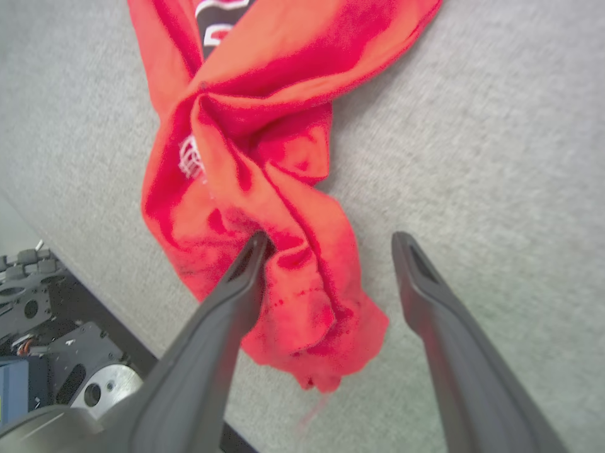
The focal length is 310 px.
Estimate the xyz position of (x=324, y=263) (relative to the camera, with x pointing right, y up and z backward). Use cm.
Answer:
(0.8, -1.2, -10.3)

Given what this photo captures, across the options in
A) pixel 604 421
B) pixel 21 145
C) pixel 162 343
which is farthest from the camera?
pixel 21 145

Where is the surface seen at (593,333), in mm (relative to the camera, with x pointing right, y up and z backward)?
(99, -37, -95)

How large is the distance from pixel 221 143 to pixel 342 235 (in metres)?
0.05

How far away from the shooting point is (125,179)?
0.567 feet

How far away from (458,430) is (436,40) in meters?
0.14

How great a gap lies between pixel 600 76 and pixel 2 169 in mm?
342

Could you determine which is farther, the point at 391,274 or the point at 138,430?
the point at 391,274

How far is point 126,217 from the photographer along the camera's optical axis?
170 mm

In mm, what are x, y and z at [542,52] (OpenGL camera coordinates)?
(99, 72, -115)

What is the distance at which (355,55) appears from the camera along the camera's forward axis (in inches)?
4.82

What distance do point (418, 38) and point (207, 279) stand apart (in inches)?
5.35

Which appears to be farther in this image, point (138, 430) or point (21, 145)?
point (21, 145)

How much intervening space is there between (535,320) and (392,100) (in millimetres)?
102

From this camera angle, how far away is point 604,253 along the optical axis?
0.318 feet

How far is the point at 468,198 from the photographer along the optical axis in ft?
0.37

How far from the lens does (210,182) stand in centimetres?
10.5

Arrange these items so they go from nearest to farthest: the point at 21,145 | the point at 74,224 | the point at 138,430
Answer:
the point at 138,430 → the point at 74,224 → the point at 21,145

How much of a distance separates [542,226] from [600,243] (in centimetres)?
2.0

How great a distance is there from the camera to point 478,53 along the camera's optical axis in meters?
0.12

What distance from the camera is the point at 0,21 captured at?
9.68 inches

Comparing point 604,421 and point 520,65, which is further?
point 520,65

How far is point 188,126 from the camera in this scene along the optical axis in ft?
0.38
